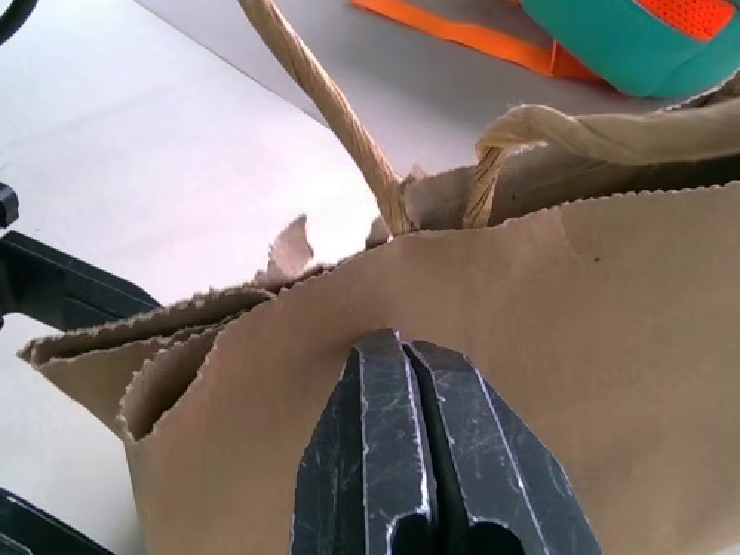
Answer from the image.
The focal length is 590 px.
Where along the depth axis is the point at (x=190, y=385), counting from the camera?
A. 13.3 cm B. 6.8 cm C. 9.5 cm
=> C
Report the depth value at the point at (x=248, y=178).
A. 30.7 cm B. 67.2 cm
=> A
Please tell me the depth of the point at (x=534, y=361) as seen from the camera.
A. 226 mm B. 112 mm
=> B
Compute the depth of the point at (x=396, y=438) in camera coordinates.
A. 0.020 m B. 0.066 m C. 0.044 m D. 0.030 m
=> B
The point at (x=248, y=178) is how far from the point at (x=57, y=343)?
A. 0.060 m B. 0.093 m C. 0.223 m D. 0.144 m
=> C
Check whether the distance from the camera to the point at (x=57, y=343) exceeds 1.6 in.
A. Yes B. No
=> A
